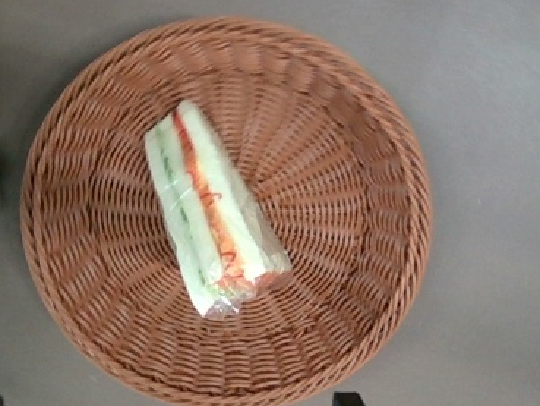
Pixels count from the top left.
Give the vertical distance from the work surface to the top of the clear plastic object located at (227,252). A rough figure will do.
Its top is 13 centimetres up.
